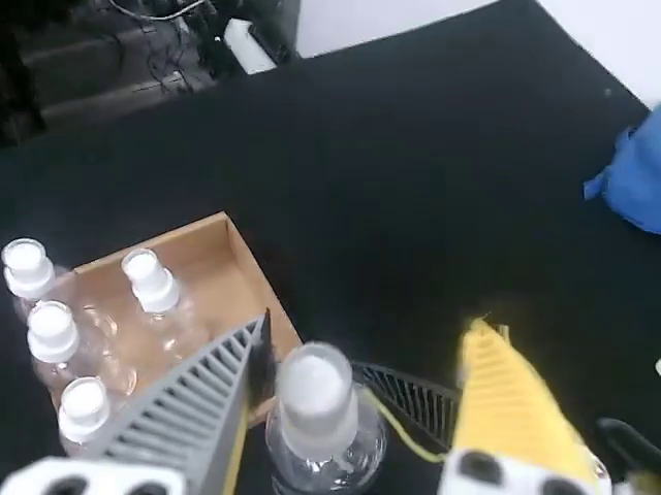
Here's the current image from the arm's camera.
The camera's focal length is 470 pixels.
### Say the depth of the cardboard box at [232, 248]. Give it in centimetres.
43.8 centimetres from the camera.

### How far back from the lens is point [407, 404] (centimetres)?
Roughly 19.2 centimetres from the viewpoint.

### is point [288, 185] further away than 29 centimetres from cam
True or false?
true

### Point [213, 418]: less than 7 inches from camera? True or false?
true

